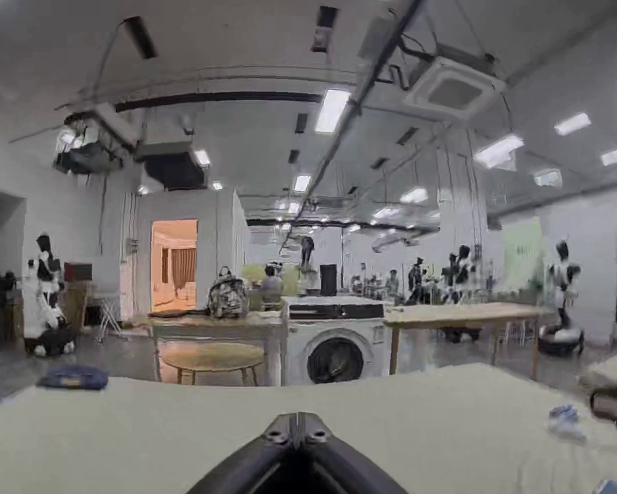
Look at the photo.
i need the depth for the point at x=118, y=278
In m, please. Digits only.
5.14

What distance is the point at x=203, y=189 from the camera at? In m, please. Digits only.
6.50

Please report the distance between the lens and the point at x=150, y=192. In m, please. Digits only.
6.26

How far into the scene is the point at x=409, y=130, counting from the camera? In m, please. Digits only.
7.80

What is the depth value of the point at x=438, y=347? In m, please. Digits only.
3.96

